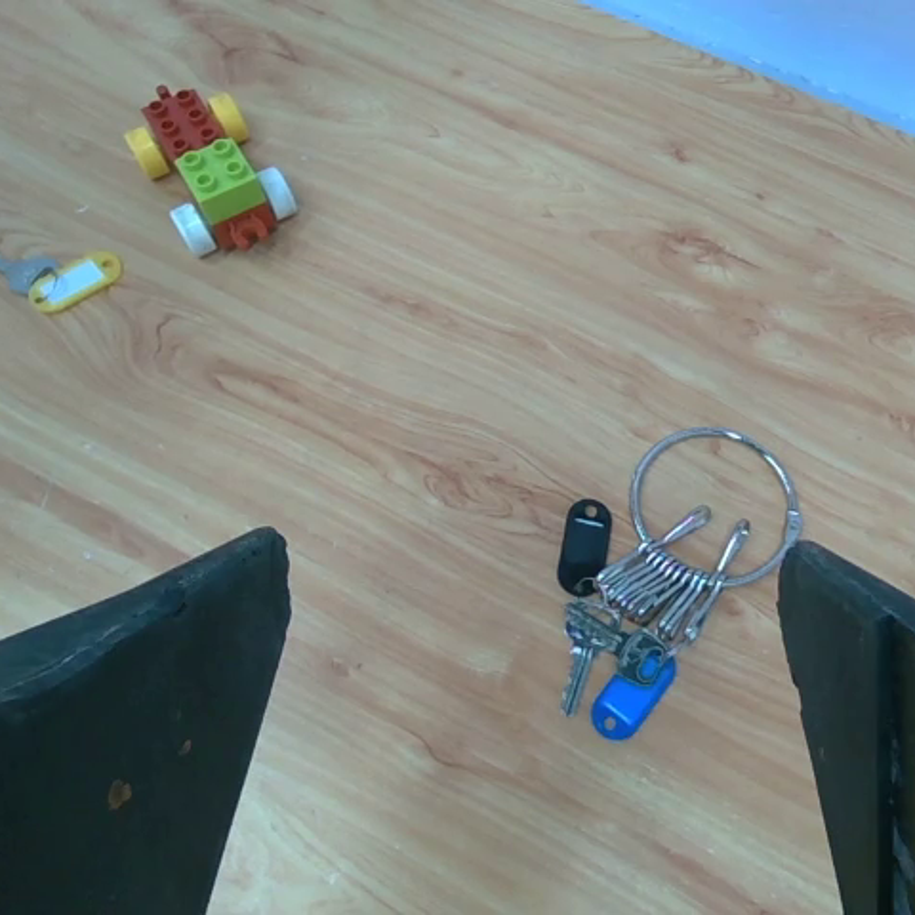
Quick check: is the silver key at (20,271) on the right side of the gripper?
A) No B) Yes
A
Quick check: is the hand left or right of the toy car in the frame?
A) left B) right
B
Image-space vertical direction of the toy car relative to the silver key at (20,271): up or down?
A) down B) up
B
